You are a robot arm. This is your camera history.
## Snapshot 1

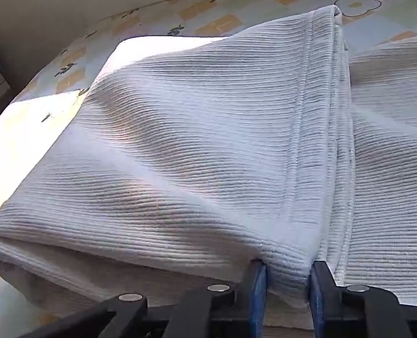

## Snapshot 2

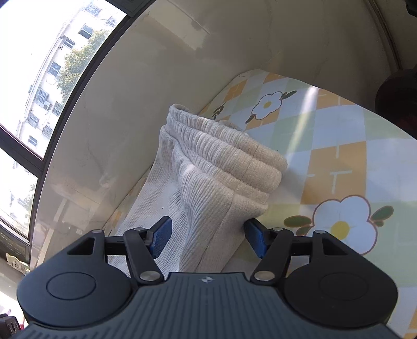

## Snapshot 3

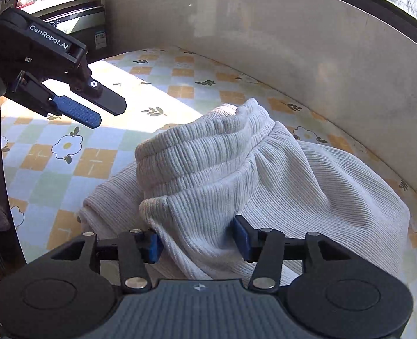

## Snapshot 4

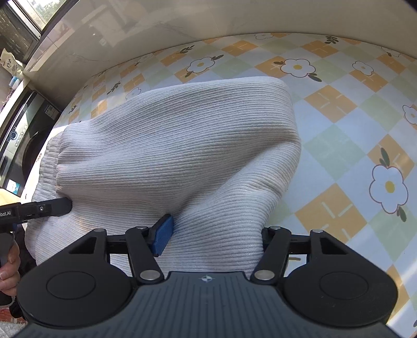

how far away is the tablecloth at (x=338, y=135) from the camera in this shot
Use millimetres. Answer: 178
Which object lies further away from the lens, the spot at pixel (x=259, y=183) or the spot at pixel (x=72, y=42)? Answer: spot at pixel (x=72, y=42)
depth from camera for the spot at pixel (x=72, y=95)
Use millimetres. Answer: 737
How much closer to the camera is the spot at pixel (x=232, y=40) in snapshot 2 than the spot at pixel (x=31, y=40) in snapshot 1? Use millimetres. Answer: 562
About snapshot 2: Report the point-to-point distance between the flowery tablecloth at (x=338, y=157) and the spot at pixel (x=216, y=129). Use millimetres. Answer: 99
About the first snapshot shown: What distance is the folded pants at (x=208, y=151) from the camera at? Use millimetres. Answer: 183
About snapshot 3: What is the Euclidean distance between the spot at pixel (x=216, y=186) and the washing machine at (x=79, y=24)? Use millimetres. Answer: 1076
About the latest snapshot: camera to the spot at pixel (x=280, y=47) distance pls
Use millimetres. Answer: 279
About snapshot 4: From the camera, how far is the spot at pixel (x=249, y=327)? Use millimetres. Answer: 37
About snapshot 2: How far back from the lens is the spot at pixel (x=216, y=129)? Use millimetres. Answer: 128
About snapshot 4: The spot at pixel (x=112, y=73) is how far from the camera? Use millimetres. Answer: 494
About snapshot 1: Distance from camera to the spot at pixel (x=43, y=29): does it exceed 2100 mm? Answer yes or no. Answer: no
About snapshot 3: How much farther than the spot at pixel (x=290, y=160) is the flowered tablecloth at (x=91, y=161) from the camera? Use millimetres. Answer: 95
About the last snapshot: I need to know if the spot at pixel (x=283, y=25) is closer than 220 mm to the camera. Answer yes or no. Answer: no
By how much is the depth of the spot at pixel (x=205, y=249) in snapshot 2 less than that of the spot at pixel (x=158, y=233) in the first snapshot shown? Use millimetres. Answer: 35
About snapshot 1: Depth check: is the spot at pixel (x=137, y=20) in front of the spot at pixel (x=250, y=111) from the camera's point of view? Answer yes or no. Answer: no
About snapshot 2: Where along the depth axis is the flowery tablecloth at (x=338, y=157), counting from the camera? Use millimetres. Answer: 128
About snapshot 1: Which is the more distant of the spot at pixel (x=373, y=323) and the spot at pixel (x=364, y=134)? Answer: spot at pixel (x=364, y=134)
